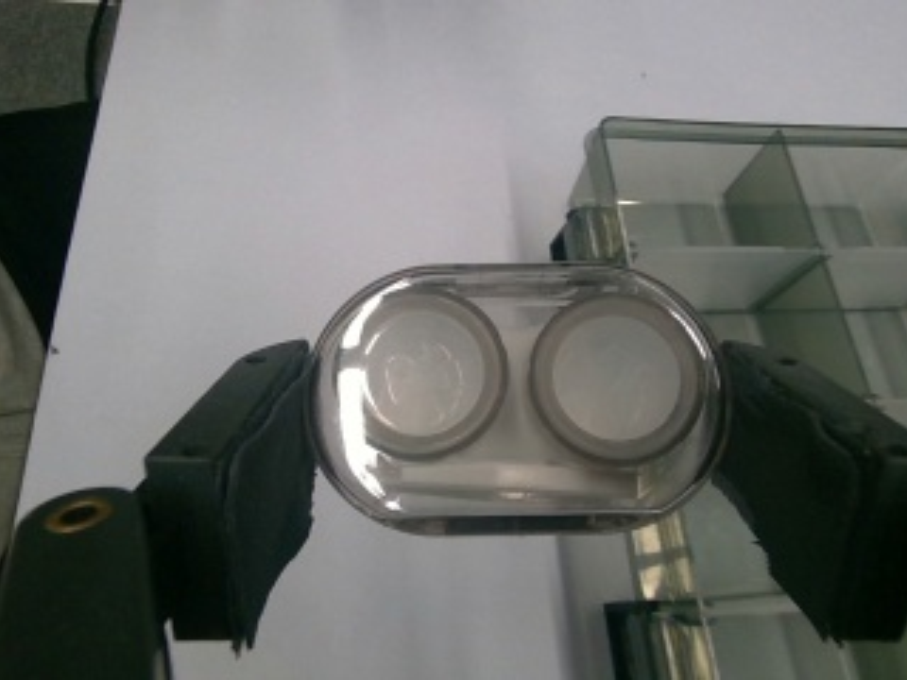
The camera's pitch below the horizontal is 66°.
